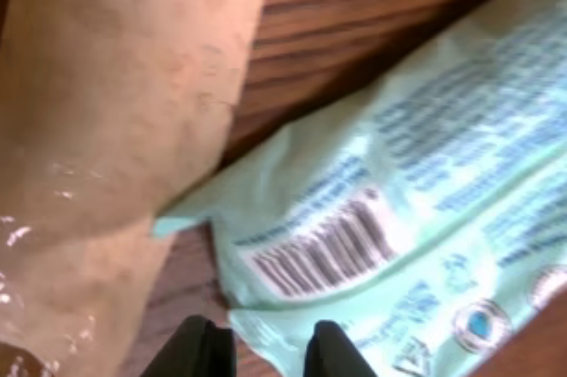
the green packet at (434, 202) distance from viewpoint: 11 centimetres
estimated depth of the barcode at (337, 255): 11 centimetres
